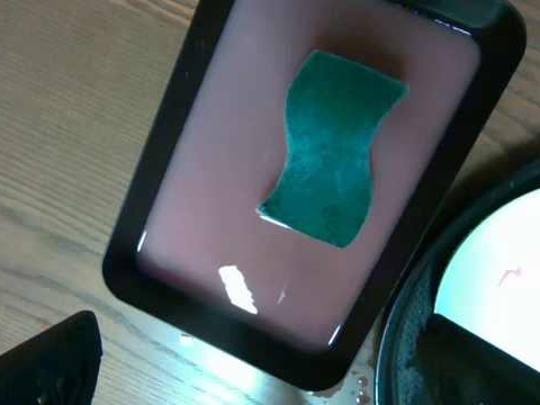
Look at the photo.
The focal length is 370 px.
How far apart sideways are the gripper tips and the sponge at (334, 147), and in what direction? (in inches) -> right 1.9
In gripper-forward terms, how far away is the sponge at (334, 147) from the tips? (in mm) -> 157
